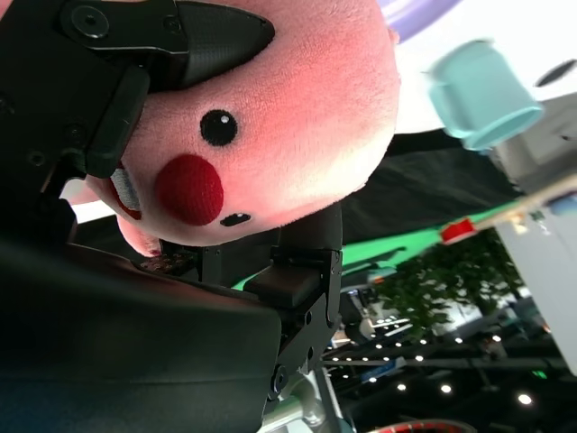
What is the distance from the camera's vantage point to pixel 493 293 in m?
4.650

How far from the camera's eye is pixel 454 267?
4.612 meters

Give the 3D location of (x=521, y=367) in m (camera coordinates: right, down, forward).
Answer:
(2.555, 1.646, 3.893)

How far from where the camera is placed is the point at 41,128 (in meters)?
0.060

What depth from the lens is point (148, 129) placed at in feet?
0.255

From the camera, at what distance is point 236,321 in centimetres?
7.7

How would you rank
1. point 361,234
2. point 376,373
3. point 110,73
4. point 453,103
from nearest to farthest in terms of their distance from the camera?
point 110,73
point 453,103
point 361,234
point 376,373

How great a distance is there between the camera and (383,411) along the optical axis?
4.071 meters

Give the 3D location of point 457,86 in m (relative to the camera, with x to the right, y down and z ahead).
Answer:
(0.178, -0.142, 0.376)

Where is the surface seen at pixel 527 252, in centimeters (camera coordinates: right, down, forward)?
(157.7, 22.0, 234.5)

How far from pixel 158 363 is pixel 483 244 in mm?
5351

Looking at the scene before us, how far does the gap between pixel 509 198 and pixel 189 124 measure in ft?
3.749

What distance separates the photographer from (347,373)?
412.7 cm

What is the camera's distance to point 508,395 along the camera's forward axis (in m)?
3.878

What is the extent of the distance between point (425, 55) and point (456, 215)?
68.6 cm

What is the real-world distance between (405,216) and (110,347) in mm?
899

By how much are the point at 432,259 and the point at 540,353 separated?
1.499 metres

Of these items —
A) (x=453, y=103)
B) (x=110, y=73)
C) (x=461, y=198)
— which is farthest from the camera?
(x=461, y=198)

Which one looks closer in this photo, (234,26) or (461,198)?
(234,26)

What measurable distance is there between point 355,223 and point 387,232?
88 millimetres

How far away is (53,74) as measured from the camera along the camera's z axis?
0.060 m

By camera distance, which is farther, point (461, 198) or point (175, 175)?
point (461, 198)

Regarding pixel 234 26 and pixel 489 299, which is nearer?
pixel 234 26
